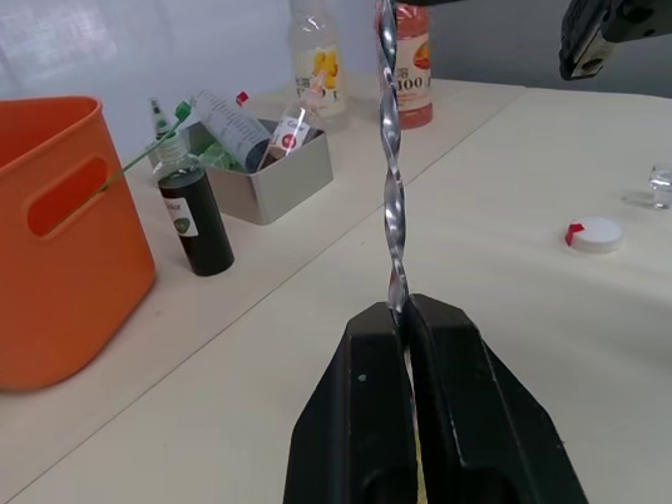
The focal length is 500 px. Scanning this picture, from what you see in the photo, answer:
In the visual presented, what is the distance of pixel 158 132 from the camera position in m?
0.37

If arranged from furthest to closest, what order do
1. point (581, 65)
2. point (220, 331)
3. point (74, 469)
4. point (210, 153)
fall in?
point (210, 153), point (220, 331), point (74, 469), point (581, 65)

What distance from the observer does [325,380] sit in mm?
71

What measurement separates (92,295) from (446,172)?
34.6 cm

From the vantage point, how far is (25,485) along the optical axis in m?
0.28

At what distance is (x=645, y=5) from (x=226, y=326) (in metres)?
0.32

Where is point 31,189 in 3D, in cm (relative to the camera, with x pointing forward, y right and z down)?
(29.3, -17.7, -3.6)

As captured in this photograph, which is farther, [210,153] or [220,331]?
[210,153]

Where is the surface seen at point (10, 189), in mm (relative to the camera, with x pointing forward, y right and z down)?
(281, -182, -35)

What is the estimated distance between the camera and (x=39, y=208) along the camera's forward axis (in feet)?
1.00

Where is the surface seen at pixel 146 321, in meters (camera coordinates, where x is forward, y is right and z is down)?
(0.389, -0.149, 0.054)

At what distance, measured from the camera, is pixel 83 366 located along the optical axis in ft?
1.15

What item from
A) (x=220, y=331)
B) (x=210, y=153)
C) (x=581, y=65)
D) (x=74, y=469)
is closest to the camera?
(x=581, y=65)

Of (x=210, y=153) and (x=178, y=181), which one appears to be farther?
(x=210, y=153)

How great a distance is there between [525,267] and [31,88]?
68.8 centimetres

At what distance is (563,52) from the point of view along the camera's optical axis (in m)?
0.16

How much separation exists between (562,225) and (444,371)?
0.37m

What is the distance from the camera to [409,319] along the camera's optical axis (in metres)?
0.09

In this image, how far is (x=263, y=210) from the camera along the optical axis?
1.522ft

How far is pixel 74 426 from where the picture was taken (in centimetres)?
31.3

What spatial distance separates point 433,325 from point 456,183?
432 mm

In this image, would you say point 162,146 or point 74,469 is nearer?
point 74,469

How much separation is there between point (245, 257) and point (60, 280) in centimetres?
15.4
